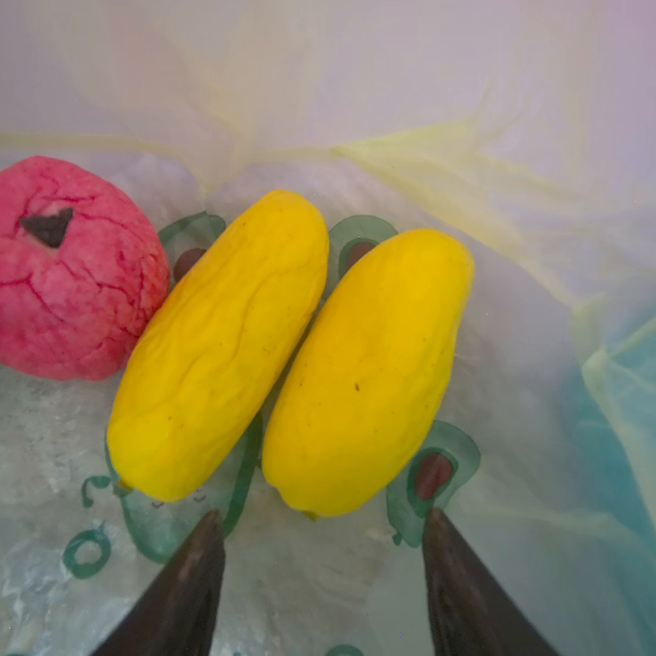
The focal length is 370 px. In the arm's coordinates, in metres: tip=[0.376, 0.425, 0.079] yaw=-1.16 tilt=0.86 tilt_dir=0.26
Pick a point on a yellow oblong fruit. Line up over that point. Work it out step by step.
Yellow oblong fruit: pixel (220, 338)
Spot straight below the gripper: (298, 517)
Error right in the picture ≈ -0.029 m
Error up in the picture ≈ 0.051 m
Picture right, in the arm's axes = (cos(yaw), sin(yaw)) = (cos(-1.16), sin(-1.16)) = (0.399, -0.917)
Picture up, in the arm's axes = (-sin(yaw), cos(yaw)) = (0.917, 0.399)
Move = error right * picture right + error up * picture up = -0.029 * (0.399, -0.917) + 0.051 * (0.917, 0.399) = (0.035, 0.047) m
New position = tip + move = (0.376, 0.425) + (0.035, 0.047) = (0.411, 0.472) m
Length of the move = sqrt(0.035^2 + 0.047^2) = 0.059 m
Lined up to begin with (within 0.02 m)? 0.059 >= 0.02, so no
